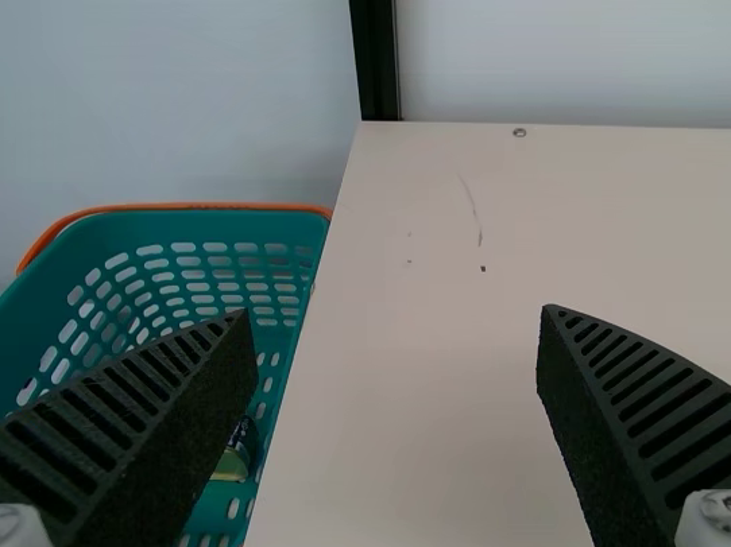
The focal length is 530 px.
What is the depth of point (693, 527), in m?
0.067
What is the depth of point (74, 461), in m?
0.080
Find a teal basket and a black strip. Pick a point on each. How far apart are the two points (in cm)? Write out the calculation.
Teal basket: at (124, 279), depth ≈ 55.0 cm
Black strip: at (382, 97), depth ≈ 54.5 cm
Gap across the image ≈ 33.1 cm
Depth gap = 55.0 - 54.5 = 0.5 cm
Straight-line distance = sqrt(gap across the image^2 + depth gap^2) = sqrt(33.1^2 + 0.5^2) = 33.1 cm
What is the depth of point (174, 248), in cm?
56.3
